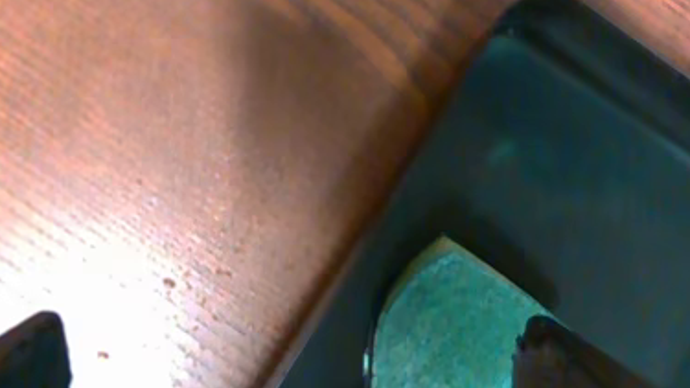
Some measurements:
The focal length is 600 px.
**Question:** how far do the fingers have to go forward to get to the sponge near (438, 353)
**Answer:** about 0.095 metres

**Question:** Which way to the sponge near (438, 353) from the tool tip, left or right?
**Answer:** right

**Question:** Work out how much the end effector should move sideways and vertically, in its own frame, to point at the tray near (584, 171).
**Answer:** 0.128 metres right and 0.057 metres down

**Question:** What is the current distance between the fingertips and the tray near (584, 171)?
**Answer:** about 0.210 metres

